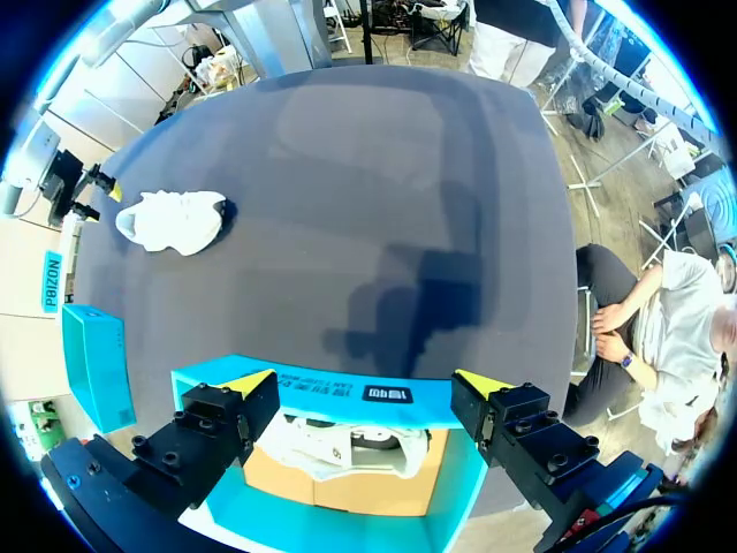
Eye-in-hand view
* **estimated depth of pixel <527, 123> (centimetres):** 35.8
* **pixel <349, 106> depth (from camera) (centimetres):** 38.6
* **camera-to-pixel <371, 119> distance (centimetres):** 37.9
